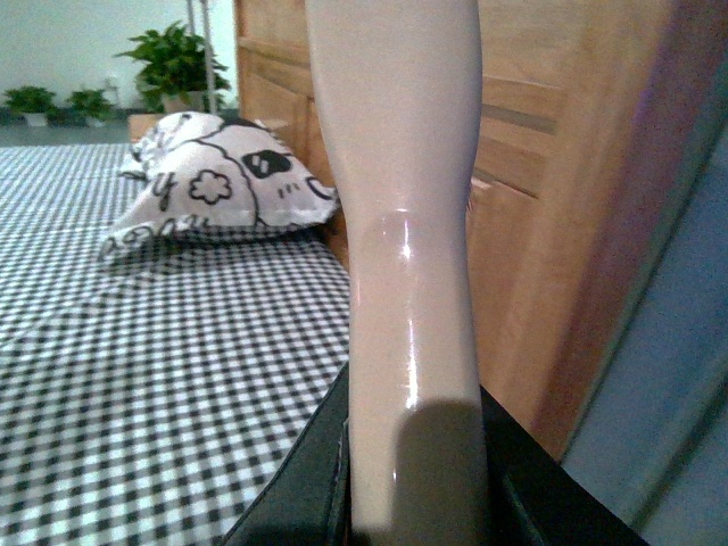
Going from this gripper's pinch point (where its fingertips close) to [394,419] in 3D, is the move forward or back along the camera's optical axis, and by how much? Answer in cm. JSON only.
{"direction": "back", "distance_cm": 3.0}

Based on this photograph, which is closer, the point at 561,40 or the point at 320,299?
the point at 561,40

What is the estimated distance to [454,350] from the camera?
0.075 meters

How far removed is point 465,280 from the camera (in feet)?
0.277

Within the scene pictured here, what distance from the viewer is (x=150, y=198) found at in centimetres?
71.6

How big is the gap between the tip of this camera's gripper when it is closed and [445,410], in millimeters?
30

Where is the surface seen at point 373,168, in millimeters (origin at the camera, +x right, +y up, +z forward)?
(2, 22, 92)

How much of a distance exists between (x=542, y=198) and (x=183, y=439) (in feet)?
1.362

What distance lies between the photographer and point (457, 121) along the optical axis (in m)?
0.095

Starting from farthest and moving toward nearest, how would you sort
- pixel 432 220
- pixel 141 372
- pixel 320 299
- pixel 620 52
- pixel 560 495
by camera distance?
pixel 320 299 > pixel 141 372 > pixel 620 52 > pixel 432 220 > pixel 560 495

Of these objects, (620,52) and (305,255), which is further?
(305,255)

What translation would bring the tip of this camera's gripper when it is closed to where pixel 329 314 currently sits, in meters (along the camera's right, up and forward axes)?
(-0.059, -0.030, 0.565)

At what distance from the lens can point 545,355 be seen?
43.2cm

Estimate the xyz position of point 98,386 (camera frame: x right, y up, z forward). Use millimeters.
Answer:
(-300, -122, 507)

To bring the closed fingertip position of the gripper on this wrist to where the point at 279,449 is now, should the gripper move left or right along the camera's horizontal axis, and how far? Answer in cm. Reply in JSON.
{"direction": "left", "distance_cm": 9.1}

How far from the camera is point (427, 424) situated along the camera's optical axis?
6.9 cm

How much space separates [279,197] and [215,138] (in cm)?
16.5

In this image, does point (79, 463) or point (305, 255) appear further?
point (305, 255)

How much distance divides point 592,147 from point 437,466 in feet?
1.171

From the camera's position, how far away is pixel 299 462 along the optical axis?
0.069 m

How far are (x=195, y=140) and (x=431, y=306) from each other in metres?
0.815

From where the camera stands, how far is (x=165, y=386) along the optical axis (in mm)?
515

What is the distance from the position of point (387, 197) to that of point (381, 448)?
4.6 cm

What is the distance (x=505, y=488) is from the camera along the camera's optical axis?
6.6 cm

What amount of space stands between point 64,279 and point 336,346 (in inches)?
18.40

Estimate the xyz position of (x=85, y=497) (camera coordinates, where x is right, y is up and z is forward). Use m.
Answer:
(-0.242, -0.191, 0.391)

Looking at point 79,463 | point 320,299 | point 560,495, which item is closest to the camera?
point 560,495
